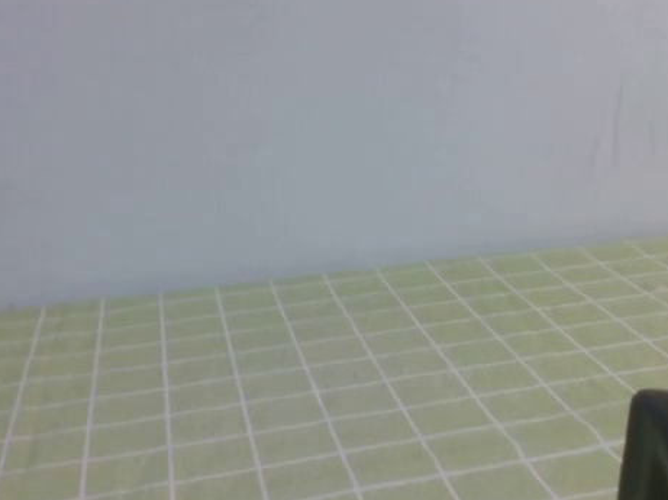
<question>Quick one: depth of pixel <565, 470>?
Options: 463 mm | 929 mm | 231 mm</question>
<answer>463 mm</answer>
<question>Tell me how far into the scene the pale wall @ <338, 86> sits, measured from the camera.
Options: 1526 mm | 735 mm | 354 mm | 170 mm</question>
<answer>735 mm</answer>
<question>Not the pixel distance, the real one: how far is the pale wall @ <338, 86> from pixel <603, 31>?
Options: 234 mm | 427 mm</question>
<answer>234 mm</answer>
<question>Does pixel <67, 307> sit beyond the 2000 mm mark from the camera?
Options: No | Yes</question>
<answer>No</answer>
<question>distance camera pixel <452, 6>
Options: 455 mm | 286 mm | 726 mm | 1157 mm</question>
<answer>726 mm</answer>
